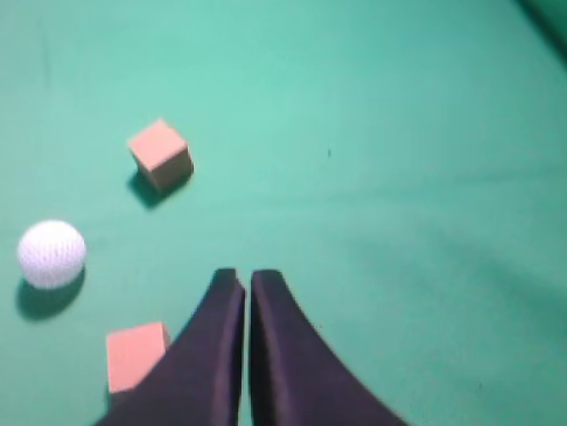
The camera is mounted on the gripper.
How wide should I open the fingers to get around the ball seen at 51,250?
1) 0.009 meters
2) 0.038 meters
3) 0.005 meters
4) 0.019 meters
2)
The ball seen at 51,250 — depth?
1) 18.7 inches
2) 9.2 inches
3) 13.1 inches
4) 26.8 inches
3)
